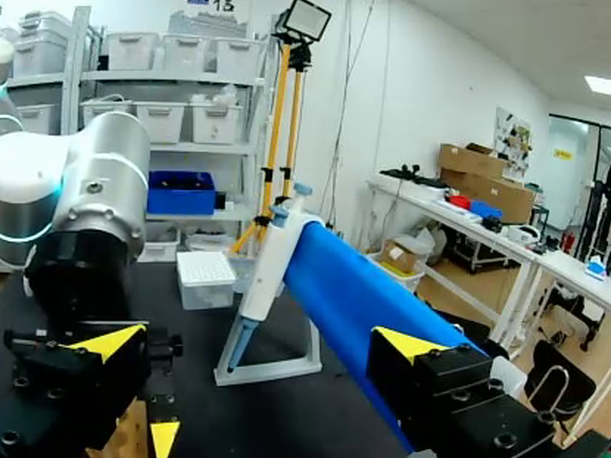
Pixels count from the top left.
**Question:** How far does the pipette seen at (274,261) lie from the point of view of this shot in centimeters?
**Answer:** 29.4

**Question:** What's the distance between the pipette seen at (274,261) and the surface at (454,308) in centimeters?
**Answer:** 232.7

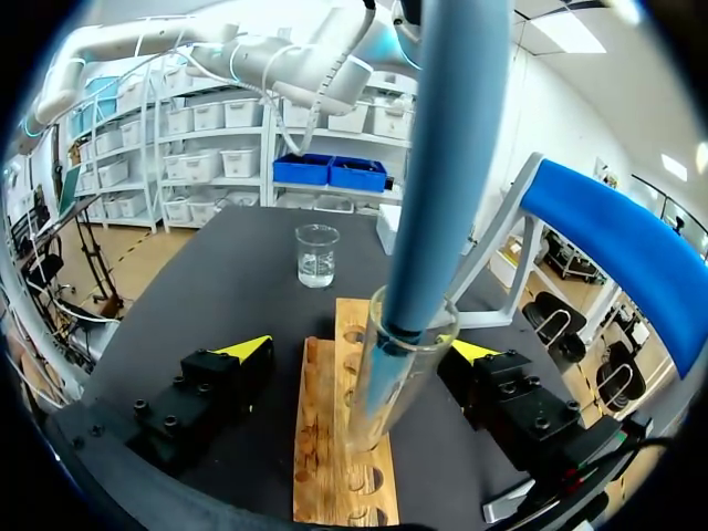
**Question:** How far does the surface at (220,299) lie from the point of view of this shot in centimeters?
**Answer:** 30.3

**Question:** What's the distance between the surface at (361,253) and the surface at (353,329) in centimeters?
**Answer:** 28.6

